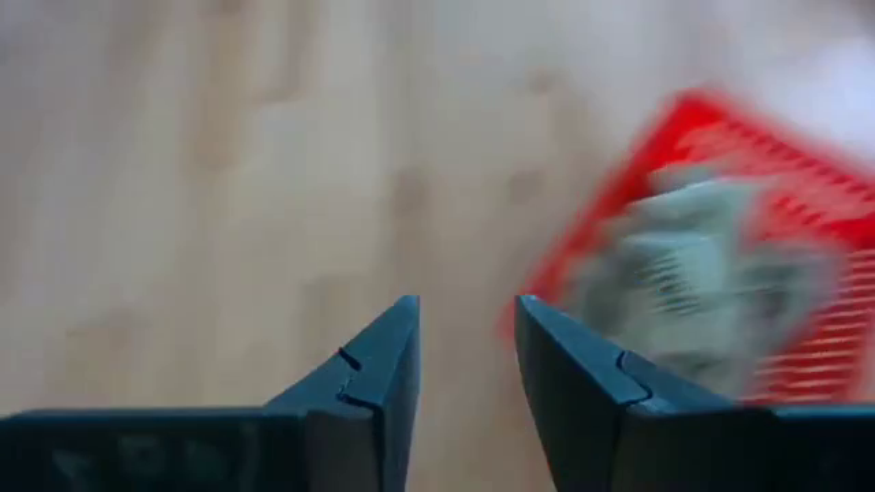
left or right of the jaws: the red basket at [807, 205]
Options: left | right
right

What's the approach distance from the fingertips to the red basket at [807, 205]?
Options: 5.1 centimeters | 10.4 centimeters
10.4 centimeters

